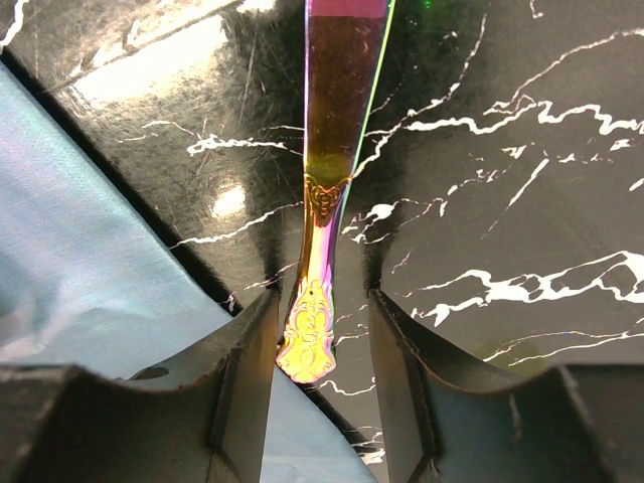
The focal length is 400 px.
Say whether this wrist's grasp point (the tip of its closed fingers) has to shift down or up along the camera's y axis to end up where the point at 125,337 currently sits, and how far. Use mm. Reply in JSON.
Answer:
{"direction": "down", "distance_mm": 18}

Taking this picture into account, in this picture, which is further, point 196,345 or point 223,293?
point 223,293

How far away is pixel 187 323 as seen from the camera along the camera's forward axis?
0.504 ft

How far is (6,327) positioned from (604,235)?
0.228 meters

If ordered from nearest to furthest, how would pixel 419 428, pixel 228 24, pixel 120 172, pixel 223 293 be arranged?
1. pixel 419 428
2. pixel 228 24
3. pixel 120 172
4. pixel 223 293

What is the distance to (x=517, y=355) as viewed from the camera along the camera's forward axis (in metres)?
0.178

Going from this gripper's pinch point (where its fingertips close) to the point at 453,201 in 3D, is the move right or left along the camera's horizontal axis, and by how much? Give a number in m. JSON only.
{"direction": "right", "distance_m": 0.042}

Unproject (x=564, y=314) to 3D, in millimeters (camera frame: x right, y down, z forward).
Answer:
(97, 28, 159)

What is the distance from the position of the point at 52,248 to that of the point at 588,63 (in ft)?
0.548

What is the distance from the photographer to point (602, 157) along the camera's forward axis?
11.4cm

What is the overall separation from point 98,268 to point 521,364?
7.20 inches

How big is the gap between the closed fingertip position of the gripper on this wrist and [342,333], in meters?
0.026

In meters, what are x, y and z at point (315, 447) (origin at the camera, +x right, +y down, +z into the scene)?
(-0.006, 0.116, 0.225)

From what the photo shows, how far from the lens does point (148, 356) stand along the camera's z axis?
171mm

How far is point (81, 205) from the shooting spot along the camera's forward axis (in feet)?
0.389

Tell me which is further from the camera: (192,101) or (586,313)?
(586,313)

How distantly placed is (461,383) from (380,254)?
0.076 m

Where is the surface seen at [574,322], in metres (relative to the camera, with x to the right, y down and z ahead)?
(0.103, 0.032, 0.162)

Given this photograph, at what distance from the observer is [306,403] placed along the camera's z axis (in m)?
0.196

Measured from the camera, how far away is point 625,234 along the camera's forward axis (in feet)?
0.433

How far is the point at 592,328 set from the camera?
0.542 feet

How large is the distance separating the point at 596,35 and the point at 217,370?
11.4 centimetres

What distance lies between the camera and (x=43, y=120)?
0.102 meters

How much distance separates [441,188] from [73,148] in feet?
0.346

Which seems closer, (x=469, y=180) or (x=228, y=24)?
(x=228, y=24)

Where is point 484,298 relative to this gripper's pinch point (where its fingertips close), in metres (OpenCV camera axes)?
(0.063, 0.001, 0.003)

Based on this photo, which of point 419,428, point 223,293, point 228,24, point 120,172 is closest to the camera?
point 419,428
